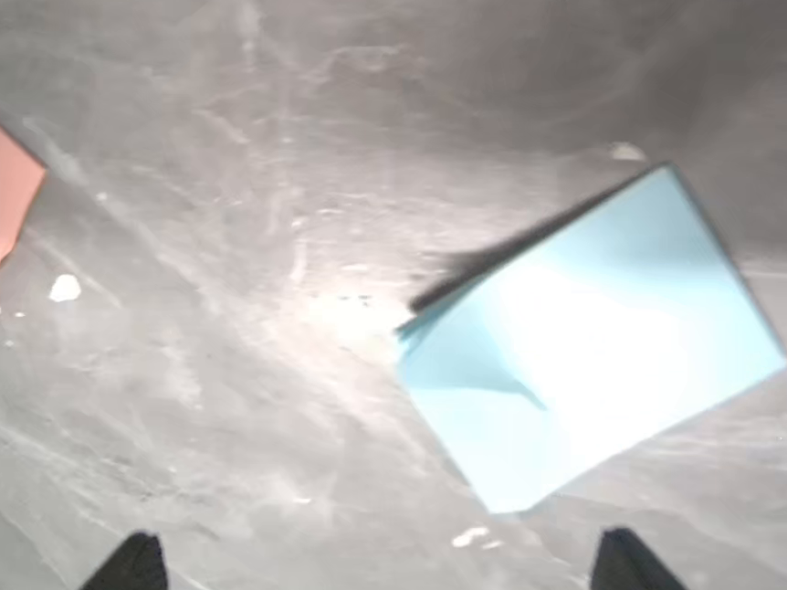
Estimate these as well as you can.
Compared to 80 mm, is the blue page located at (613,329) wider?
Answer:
nope
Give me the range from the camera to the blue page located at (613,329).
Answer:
145 mm
